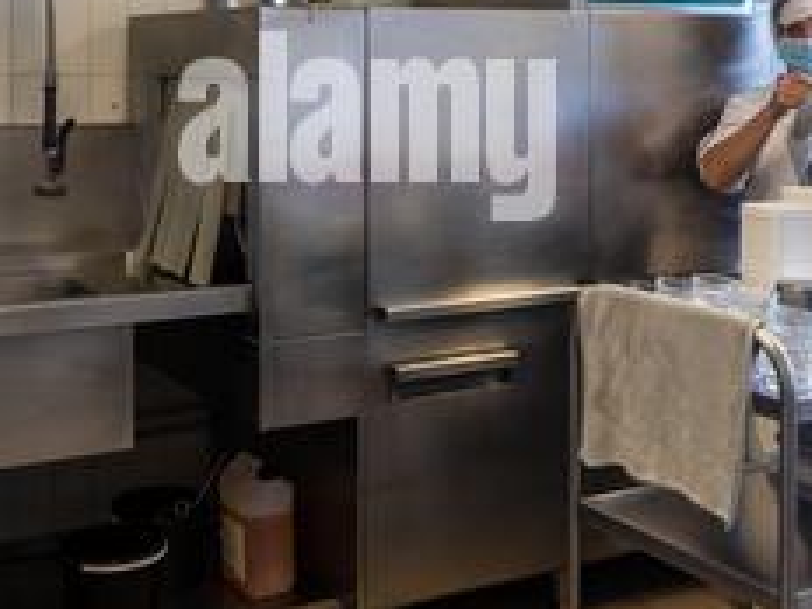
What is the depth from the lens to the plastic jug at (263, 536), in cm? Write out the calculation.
Edges: (252, 453), (256, 600)
Actual size across the line of sight: about 30.6 cm
Apparent size = sqrt((256 - 252)^2 + (600 - 453)^2) = 147 px
Focal length: about 1280 px
Depth = focal length * actual size / apparent size = 1280 * 30.6 / 147 = 266.4 cm
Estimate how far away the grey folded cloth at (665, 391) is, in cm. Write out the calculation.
Edges: (584, 288), (731, 522)
Actual size across the line of sight: about 43.5 cm
Apparent size = sqrt((731 - 584)^2 + (522 - 288)^2) = 276 px
Depth = focal length * actual size / apparent size = 1280 * 43.5 / 276 = 201.7 cm
